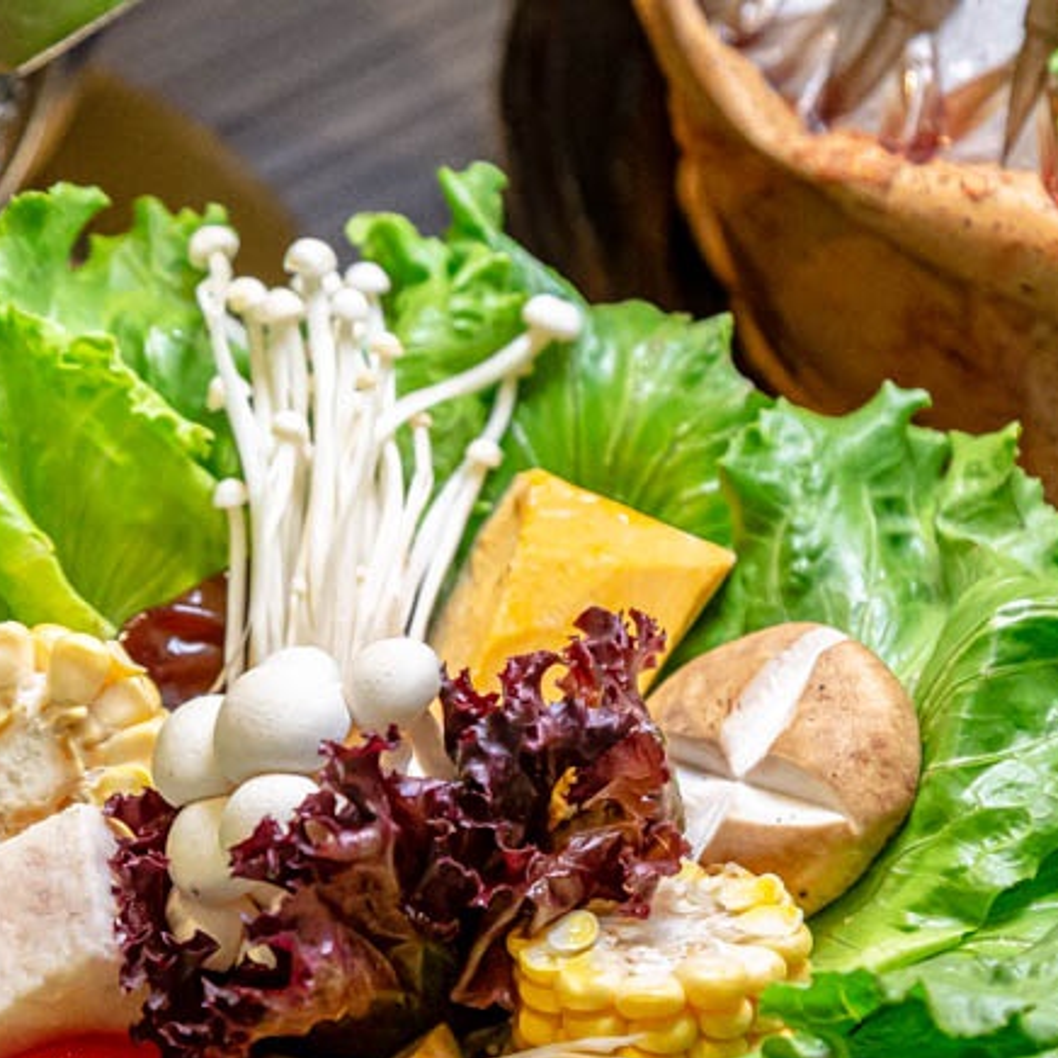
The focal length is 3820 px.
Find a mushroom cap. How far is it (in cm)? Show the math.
Location: (792, 753)
Endpoints: (726, 644), (860, 874)
Size in pixels = √((860 - 726)² + (874 - 644)²) = 266 px
Real size ≈ 3.8 cm
Depth = focal length · real size / size in pixels = 3820 · 3.8 / 266 = 54.6 cm
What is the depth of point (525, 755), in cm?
51.3
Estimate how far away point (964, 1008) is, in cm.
49.0
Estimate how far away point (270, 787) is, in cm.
51.4
